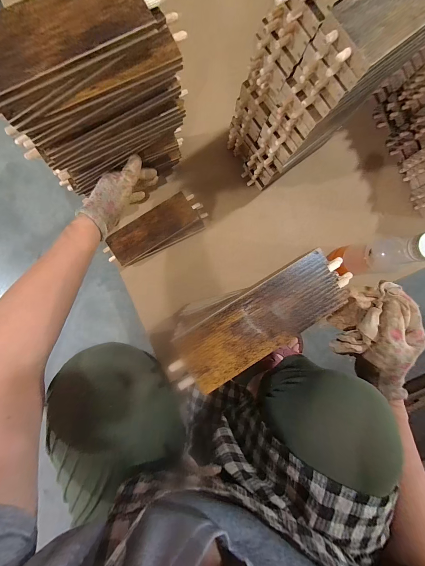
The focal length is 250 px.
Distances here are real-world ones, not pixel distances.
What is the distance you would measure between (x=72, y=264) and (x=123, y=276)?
190 mm

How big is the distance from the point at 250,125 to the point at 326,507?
20.45 inches

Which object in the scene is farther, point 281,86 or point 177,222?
point 177,222

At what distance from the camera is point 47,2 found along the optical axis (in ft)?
0.708

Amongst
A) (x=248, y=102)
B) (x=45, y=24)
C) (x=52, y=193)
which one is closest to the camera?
(x=45, y=24)

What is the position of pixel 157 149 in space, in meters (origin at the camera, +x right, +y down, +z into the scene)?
(-0.088, -0.214, 0.405)

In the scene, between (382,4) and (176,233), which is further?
(176,233)

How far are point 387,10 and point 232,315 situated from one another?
12.89 inches

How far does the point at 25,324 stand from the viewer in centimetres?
27.3

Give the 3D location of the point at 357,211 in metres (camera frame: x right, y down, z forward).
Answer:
(0.317, -0.157, 0.550)

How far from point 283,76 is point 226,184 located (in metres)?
0.230

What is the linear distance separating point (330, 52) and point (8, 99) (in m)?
0.310

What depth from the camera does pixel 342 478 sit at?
0.770 feet

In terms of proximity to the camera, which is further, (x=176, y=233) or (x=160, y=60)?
(x=176, y=233)

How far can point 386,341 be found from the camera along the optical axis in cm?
30.6

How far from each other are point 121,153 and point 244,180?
25.5cm

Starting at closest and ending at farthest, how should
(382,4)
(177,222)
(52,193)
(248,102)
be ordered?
(382,4), (248,102), (177,222), (52,193)

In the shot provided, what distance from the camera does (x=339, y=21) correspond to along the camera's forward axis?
23.7 centimetres

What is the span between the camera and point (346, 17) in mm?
237

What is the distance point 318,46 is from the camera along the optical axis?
0.262 m

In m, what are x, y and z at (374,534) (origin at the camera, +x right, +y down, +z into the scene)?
(0.158, 0.245, 0.245)

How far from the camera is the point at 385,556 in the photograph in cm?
28.4

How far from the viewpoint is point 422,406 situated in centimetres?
54.4
